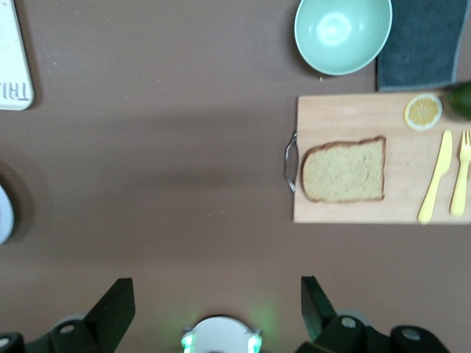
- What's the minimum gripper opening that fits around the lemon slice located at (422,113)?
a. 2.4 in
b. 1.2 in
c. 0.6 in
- a
